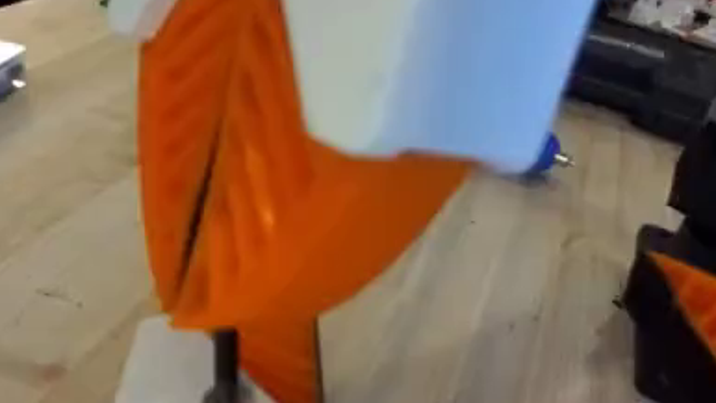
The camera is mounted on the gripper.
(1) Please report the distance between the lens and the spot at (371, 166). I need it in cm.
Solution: I'd estimate 9.9cm.
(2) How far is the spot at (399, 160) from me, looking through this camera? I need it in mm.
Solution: It's roughly 99mm from the lens.
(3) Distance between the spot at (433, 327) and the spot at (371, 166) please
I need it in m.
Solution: Roughly 0.342m.
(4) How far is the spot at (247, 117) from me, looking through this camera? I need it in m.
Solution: About 0.120m from the camera.
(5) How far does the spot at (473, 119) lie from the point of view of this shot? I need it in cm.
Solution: Maybe 9.5cm.
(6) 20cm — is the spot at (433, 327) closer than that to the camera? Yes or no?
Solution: No.
